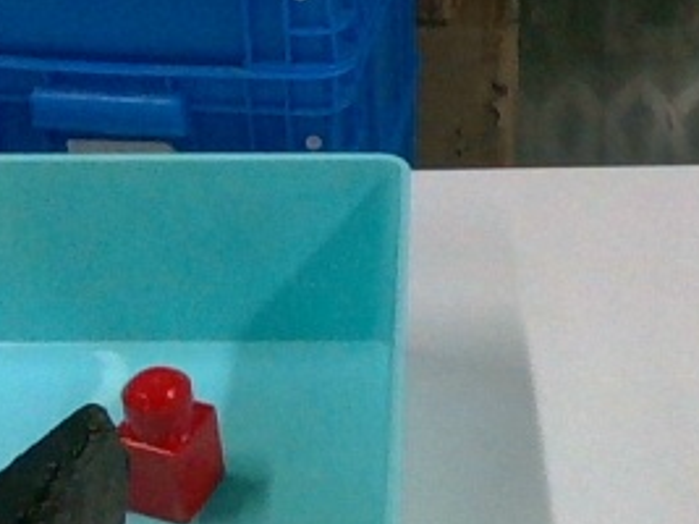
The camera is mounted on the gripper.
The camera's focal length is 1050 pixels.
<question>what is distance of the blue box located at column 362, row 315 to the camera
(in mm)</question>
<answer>Approximately 504 millimetres.</answer>
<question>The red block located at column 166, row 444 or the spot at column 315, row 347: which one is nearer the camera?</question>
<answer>The red block located at column 166, row 444 is the nearer one.</answer>
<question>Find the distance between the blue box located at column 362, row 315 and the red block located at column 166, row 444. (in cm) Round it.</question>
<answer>Best guess: 13 centimetres.</answer>
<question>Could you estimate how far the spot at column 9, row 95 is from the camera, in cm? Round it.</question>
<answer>Looks like 72 centimetres.</answer>
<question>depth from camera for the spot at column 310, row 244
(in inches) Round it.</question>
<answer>19 inches.</answer>
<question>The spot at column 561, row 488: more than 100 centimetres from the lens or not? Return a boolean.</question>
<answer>false</answer>
